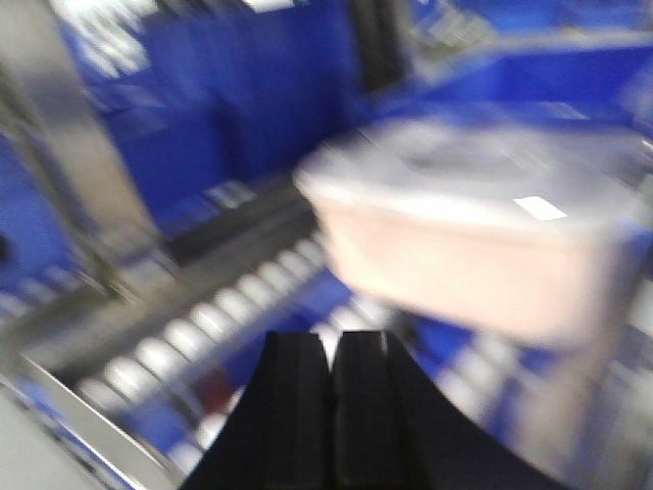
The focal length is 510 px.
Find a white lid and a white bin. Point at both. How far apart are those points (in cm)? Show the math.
White lid: pixel (432, 178), depth ≈ 44.1 cm
White bin: pixel (500, 230), depth ≈ 41.0 cm
Difference across the image ≈ 6.6 cm
Depth difference = 44.1 − 41.0 = 3.1 cm
Total distance = √(difference across the image² + depth difference²) = √(6.6² + 3.1²) = 7.3 cm
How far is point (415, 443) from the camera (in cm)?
7.5
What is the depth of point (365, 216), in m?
0.487
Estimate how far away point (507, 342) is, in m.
0.490
